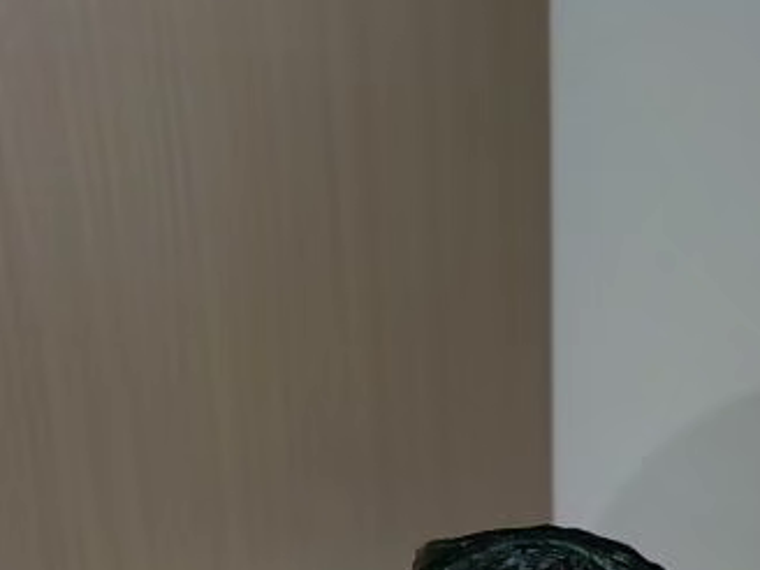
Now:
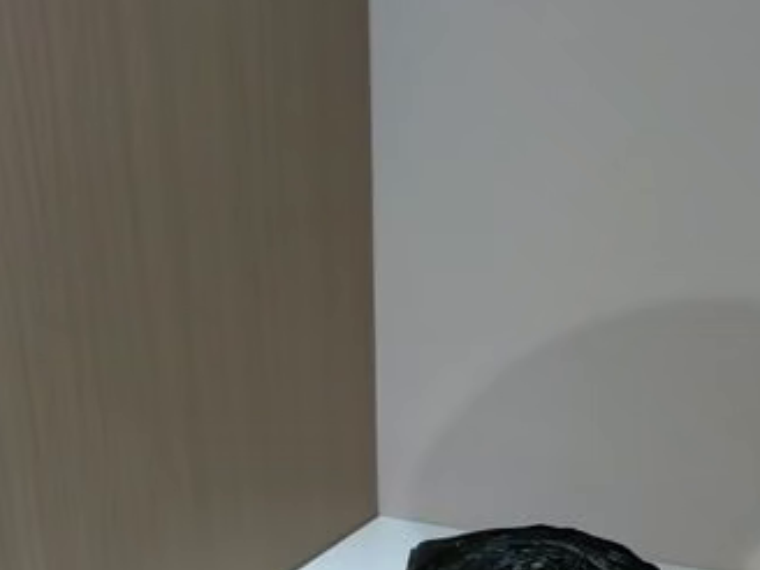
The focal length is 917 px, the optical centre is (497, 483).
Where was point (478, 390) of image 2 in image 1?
[652, 449]
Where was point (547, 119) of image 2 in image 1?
[720, 185]
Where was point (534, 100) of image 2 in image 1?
[706, 168]
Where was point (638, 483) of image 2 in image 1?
out of view
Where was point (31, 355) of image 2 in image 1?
[246, 419]
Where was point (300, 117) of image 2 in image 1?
[483, 196]
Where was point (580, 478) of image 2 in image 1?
[756, 537]
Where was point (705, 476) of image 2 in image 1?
out of view
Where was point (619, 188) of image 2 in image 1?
out of view
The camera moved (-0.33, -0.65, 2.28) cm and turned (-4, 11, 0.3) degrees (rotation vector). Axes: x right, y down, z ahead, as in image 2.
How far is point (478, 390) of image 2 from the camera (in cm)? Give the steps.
In image 1: (652, 449)
Lens distortion: small
Corrected for the turn = (652, 449) rotated by (4, -11, -0.3) degrees = (474, 385)
Shift in y = 385 - 390 = -5 px, too small to triangulate
Depth by eye ≈ 92.2 cm
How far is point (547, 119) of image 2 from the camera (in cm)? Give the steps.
In image 1: (720, 185)
Lens distortion: small
Corrected for the turn = (720, 185) rotated by (4, -11, -0.3) degrees = (541, 121)
Shift in x = 541 - 547 = -6 px, too small to triangulate
Depth by eye ≈ 81.5 cm
